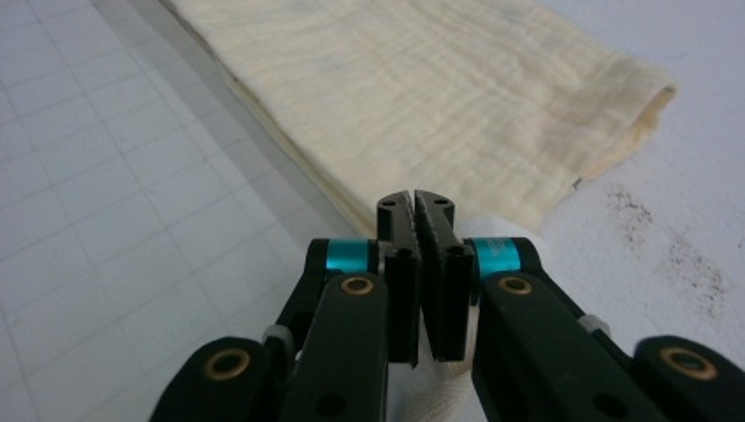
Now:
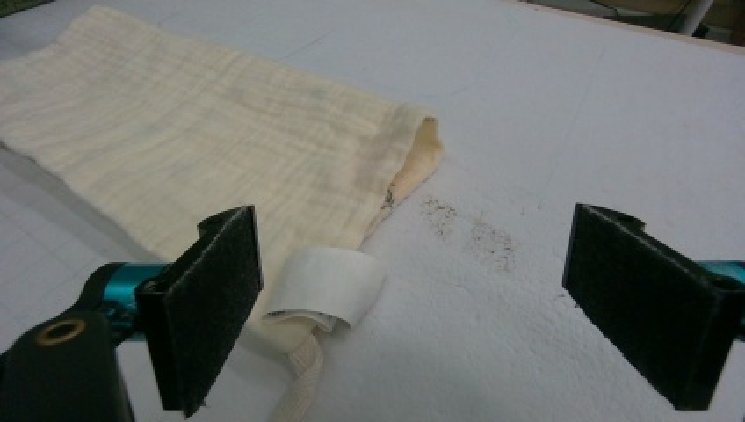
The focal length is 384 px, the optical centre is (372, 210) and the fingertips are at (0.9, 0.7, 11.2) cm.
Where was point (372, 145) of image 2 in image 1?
[570, 102]
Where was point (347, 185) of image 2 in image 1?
[531, 146]
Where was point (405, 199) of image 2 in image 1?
[589, 182]
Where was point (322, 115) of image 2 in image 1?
[512, 44]
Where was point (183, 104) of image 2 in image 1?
out of view
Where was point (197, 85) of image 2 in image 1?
out of view
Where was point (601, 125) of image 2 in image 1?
out of view
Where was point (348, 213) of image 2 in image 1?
[531, 184]
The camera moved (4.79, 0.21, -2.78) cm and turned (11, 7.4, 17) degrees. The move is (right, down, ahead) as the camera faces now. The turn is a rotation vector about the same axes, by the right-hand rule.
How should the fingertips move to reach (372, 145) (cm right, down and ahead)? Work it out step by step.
In image 1: (570, 102)
Lens distortion: small
With the camera's turn undone = (570, 102) rotated by (-11, -7.4, -17) degrees = (479, 140)
Parallax in x = 479 − 372 = 107 px
Pixels from centre = 479 − 372 = 107 px
Depth = (focal length × move right − pixels from centre × move ahead) / parallax = (384 × 4.79 − 107 × (-2.78)) / 107 = (1839.36 − (-297.46)) / 107 = 2136.82 / 107 = 20.0 cm
Right of the camera = (x − centre x) × depth / focal length = (372 − 372) × 20.0 / 384 = 0.0 cm
Down from the camera = (y − centre y) × depth / focal length = (145 − 210) × 20.0 / 384 = -3.4 cm
Offset = (right, down, depth) − fingertips = (0.0, -3.4, 20.0) − (0.9, 0.7, 11.2) = (-0.9, -4.1, 8.8) cm
Between the fingers? no
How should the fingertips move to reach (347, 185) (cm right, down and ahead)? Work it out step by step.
In image 1: (531, 146)
Lens distortion: small
With the camera's turn undone = (531, 146) rotated by (-11, -7.4, -17) degrees = (460, 187)
Parallax in x = 460 − 347 = 113 px
Pixels from centre = 460 − 372 = 88 px
Depth = (focal length × move right − pixels from centre × move ahead) / parallax = (384 × 4.79 − 88 × (-2.78)) / 113 = (1839.36 − (-244.64)) / 113 = 2084 / 113 = 18.4 cm
Right of the camera = (x − centre x) × depth / focal length = (347 − 372) × 18.4 / 384 = -1.2 cm
Down from the camera = (y − centre y) × depth / focal length = (185 − 210) × 18.4 / 384 = -1.2 cm
Offset = (right, down, depth) − fingertips = (-1.2, -1.2, 18.4) − (0.9, 0.7, 11.2) = (-2.1, -1.9, 7.2) cm
Between the fingers? no
